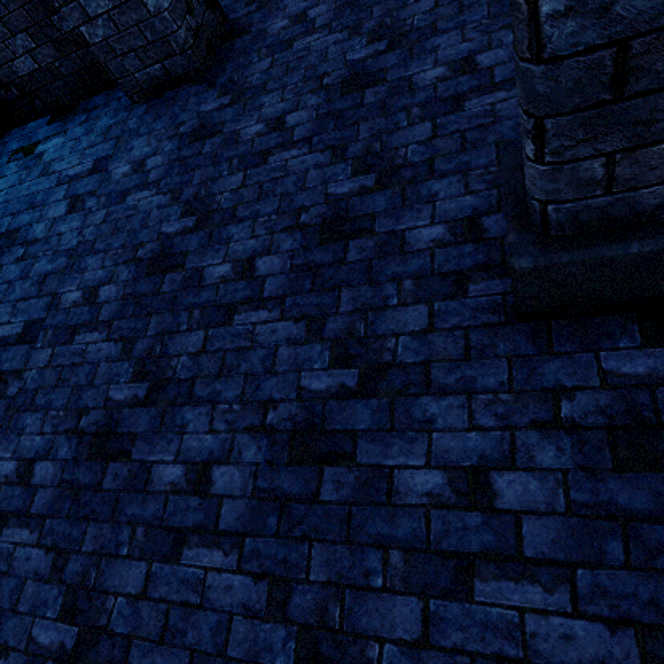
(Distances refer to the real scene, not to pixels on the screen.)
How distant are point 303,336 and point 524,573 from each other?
1684mm

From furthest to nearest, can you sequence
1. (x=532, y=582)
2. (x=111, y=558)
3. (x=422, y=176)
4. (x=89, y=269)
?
1. (x=89, y=269)
2. (x=422, y=176)
3. (x=111, y=558)
4. (x=532, y=582)

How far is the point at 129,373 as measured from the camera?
352 cm

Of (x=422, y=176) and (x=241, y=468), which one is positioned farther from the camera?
(x=422, y=176)

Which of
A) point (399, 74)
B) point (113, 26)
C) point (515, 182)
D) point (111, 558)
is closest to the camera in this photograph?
point (515, 182)

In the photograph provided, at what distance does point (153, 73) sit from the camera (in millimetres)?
5253

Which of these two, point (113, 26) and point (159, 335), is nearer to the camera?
point (159, 335)

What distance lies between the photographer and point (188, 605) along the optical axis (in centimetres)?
252

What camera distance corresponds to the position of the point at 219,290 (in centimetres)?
362

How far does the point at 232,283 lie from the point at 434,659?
2524 millimetres

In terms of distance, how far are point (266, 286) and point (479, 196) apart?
1435 mm

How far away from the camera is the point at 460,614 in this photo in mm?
2128

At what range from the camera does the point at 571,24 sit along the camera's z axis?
1.54 meters

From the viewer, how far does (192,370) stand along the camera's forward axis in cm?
333

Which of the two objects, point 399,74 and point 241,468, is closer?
point 241,468

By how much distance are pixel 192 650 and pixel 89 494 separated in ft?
4.05

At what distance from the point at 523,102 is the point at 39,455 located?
356 cm

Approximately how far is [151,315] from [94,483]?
1263mm

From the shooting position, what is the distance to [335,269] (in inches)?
131

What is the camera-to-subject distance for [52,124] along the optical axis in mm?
6227

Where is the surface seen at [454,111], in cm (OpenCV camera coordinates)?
(81, -148, 366)

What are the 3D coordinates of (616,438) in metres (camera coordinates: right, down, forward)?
(1.19, 0.45, 2.29)

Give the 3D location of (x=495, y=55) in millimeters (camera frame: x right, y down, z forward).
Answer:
(1112, -1907, 3791)
